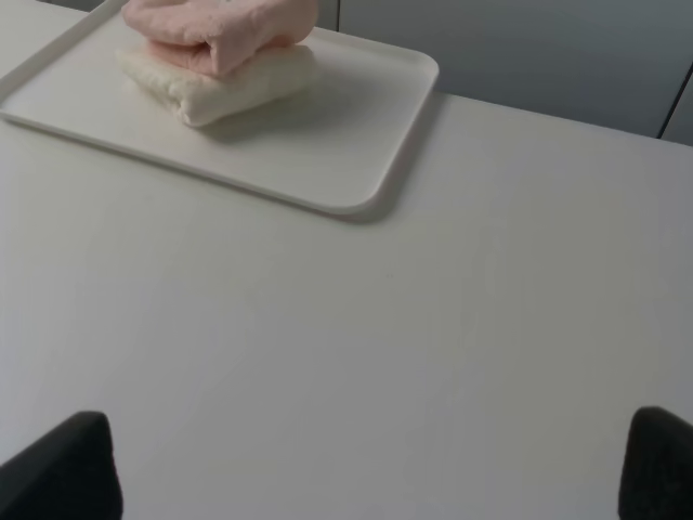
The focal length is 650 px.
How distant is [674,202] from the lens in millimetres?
564

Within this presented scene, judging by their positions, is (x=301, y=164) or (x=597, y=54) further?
(x=597, y=54)

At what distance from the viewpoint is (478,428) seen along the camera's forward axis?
1.339 ft

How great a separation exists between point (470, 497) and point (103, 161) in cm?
40.0

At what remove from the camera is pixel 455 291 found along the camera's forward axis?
48.2cm

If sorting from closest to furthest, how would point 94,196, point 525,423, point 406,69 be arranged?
point 525,423 → point 94,196 → point 406,69

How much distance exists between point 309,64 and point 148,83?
150 millimetres

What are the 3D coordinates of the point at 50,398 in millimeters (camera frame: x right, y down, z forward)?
(-181, 82, 407)

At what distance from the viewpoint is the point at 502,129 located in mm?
623

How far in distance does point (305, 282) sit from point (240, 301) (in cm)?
5.0

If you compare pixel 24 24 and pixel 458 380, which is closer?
pixel 458 380

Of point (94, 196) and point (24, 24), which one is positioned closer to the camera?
point (94, 196)

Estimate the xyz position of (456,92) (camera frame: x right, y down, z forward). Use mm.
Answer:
(141, -216, 824)

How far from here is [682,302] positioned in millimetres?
487

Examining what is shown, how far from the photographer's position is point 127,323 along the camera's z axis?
448 mm

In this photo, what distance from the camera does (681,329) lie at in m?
0.470

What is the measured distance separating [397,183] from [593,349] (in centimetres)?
21.0

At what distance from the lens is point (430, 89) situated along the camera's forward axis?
25.83 inches

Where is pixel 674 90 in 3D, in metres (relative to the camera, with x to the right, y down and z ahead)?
(0.366, -0.193, 0.732)

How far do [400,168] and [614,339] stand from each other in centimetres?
22.8

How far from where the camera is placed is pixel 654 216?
1.807ft

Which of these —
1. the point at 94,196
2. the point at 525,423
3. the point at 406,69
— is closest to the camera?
the point at 525,423

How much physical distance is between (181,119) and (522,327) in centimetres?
34.8
